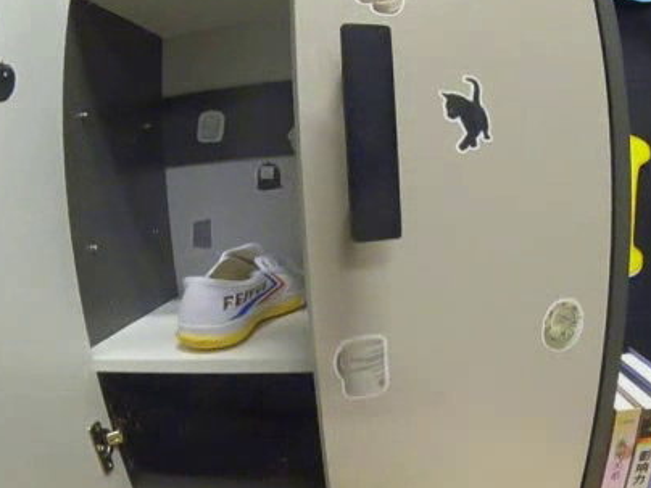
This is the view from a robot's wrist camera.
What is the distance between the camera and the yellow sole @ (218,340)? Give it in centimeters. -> Maybe 45.0 cm.
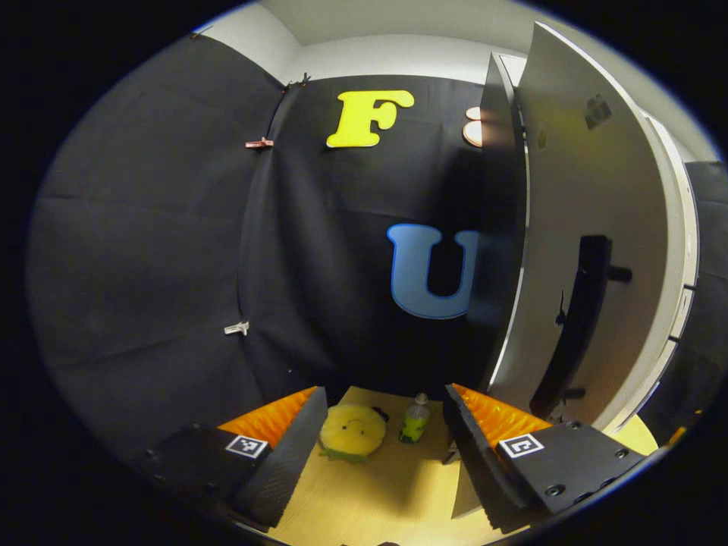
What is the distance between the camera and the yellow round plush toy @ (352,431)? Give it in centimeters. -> Maybe 42.4 cm.
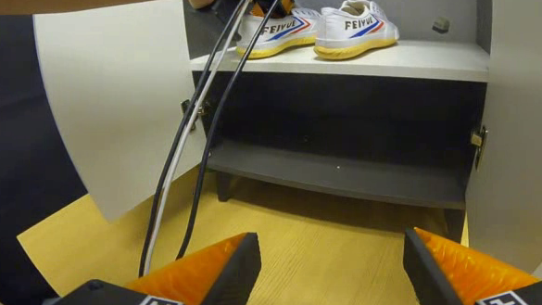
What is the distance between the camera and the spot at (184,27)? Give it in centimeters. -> Maybe 45.3 cm.
